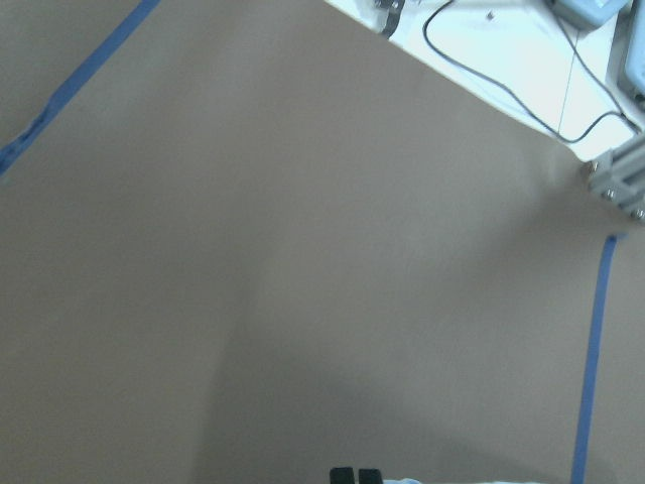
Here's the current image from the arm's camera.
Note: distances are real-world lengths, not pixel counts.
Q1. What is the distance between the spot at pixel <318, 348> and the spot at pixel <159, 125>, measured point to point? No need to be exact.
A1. 0.17 meters.

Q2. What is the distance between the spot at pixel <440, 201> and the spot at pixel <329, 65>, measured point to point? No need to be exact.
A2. 0.13 meters.

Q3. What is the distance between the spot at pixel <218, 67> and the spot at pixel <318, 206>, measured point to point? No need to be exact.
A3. 0.12 meters.

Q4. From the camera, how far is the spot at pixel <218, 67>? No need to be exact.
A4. 0.33 meters.

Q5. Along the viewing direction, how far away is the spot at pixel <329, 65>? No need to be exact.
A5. 0.36 meters.

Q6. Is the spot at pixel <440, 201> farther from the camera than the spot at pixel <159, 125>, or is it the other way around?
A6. The spot at pixel <440, 201>.

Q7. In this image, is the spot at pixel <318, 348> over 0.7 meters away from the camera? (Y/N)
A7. N.

